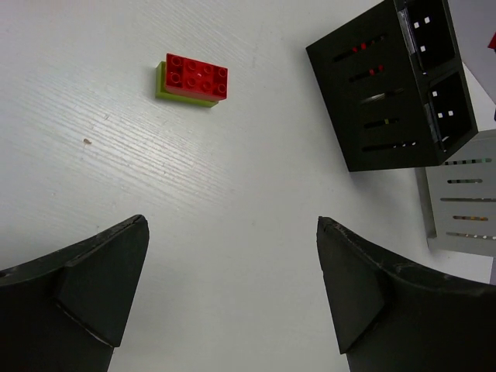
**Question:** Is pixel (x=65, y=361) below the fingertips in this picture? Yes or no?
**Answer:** Yes.

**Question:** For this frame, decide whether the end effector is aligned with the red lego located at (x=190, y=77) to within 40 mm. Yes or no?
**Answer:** No

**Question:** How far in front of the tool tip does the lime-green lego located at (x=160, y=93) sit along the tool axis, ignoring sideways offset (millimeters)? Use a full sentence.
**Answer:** The lime-green lego located at (x=160, y=93) lies ahead of the gripper tips, along the gripper axis, by 182 mm.

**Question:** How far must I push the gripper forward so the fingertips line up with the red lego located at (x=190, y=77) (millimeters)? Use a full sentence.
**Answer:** To be level with the red lego located at (x=190, y=77), the gripper must still advance 182 mm.

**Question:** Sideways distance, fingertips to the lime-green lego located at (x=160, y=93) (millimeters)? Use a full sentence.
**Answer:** The side offset from the fingertips to the lime-green lego located at (x=160, y=93) works out to 77 mm left.

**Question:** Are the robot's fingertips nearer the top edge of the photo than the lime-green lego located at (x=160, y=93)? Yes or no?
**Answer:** No.

